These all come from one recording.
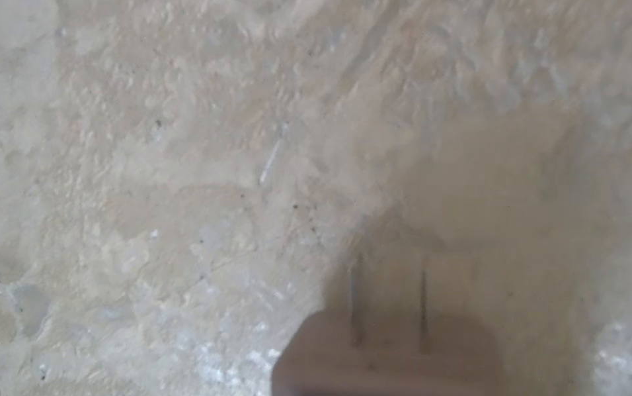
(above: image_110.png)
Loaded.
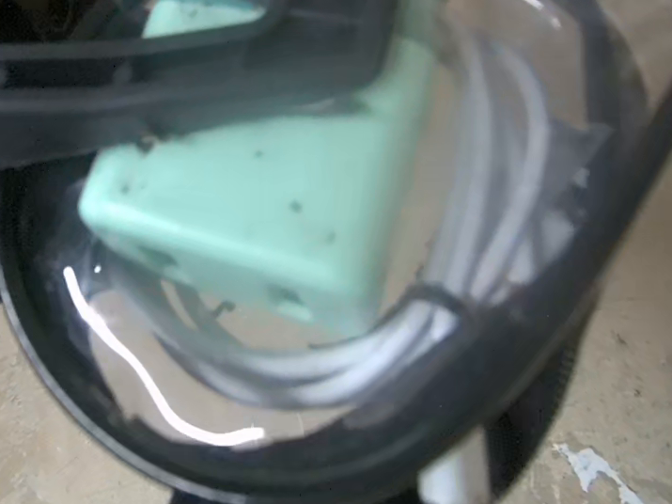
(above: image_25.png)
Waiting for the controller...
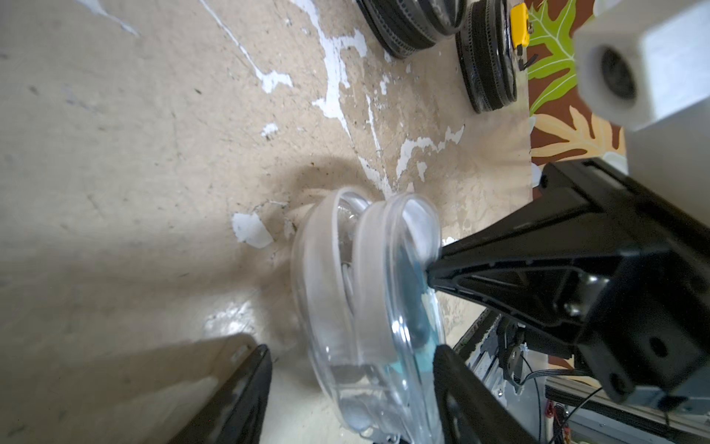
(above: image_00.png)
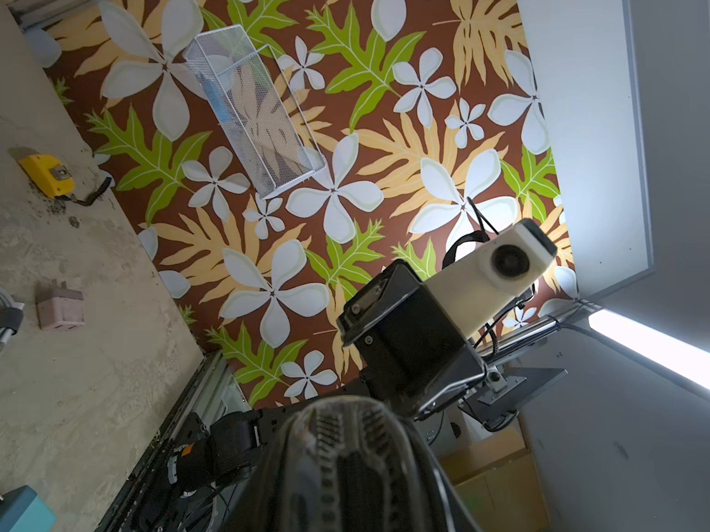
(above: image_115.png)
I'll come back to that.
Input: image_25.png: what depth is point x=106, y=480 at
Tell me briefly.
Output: 38.6 cm from the camera.
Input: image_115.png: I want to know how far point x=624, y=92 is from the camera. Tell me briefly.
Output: Roughly 77.1 cm from the viewpoint.
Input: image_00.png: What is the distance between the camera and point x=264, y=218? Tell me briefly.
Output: Approximately 10.1 cm.
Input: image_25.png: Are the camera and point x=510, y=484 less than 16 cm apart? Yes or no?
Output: yes
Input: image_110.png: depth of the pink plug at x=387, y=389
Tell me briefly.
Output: 7.4 cm, roughly.
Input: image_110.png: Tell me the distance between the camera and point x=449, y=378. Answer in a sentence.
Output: Point x=449, y=378 sits about 7.3 cm away.
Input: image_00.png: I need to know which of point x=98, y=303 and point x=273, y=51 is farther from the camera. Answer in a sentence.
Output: I think point x=273, y=51.
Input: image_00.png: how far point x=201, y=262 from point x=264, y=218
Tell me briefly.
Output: Approximately 2.7 cm.
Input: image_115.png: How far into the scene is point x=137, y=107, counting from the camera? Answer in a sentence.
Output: That's 62.9 cm.
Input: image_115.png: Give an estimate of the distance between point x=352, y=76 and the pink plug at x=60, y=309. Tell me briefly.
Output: About 63.7 cm apart.
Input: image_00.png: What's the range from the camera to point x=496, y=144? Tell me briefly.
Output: About 35.3 cm.
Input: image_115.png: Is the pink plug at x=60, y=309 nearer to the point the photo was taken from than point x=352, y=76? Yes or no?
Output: yes
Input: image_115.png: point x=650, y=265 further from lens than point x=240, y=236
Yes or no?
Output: yes
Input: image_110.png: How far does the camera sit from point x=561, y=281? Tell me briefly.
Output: About 8.5 cm from the camera.
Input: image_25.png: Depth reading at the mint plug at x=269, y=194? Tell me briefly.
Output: About 7.6 cm.
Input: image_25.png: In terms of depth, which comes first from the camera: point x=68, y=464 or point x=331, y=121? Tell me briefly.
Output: Going with point x=331, y=121.
